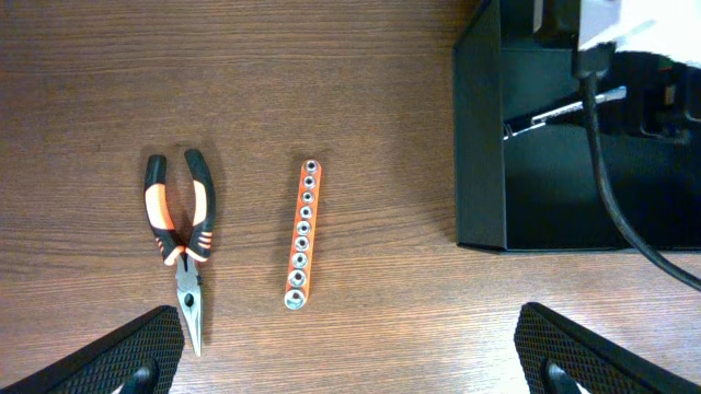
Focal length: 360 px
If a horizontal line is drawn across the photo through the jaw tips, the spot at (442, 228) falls above it.
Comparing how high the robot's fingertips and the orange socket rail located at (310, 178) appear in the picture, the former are lower.
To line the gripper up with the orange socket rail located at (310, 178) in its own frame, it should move 33 mm left and 43 mm down.
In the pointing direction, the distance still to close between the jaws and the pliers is 162 mm.
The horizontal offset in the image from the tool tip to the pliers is 135 mm left.
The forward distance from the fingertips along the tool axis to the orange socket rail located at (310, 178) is 198 mm.
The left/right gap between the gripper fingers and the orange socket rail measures 33 mm left.
